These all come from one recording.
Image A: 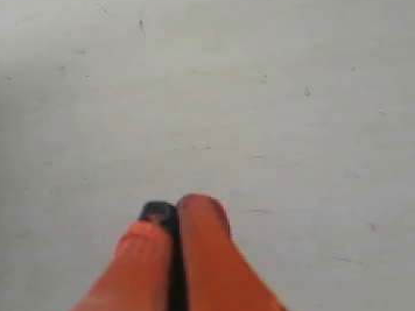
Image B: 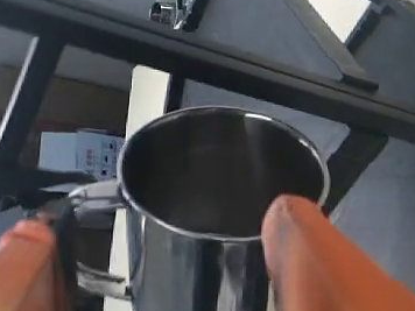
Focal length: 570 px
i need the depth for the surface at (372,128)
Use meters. 0.273 m
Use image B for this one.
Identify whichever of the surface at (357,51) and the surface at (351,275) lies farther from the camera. the surface at (357,51)
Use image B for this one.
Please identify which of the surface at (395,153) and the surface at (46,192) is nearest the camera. the surface at (46,192)
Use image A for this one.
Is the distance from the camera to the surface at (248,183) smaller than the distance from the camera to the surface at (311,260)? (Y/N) N
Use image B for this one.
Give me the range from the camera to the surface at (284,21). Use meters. 0.338 m
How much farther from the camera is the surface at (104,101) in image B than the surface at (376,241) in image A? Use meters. 1.846 m
